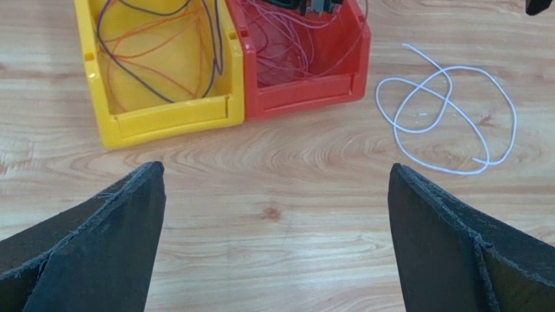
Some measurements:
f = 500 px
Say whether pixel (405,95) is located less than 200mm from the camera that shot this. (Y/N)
N.
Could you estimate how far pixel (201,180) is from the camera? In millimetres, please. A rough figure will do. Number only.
439
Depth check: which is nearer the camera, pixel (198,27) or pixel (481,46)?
pixel (198,27)
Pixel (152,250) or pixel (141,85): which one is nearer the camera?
pixel (152,250)
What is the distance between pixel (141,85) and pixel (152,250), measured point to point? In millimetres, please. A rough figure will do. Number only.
340
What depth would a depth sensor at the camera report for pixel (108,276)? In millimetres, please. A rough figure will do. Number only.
102
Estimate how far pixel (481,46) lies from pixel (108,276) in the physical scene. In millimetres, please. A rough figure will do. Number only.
567
